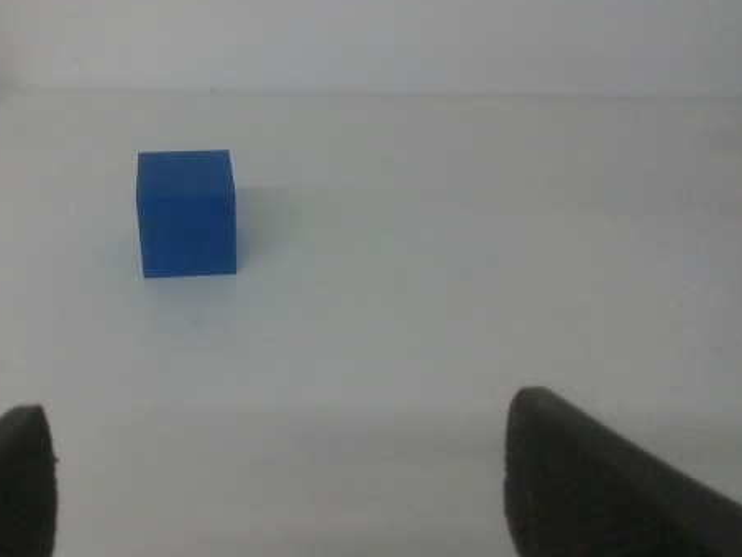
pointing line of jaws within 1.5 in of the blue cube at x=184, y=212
nope

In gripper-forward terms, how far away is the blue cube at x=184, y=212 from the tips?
around 26 cm

